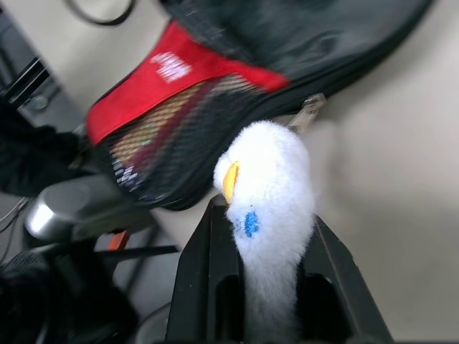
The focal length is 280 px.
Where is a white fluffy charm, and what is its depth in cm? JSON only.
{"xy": [269, 194], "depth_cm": 6.5}
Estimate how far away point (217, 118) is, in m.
0.183
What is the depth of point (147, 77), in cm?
21.6
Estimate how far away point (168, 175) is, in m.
0.184
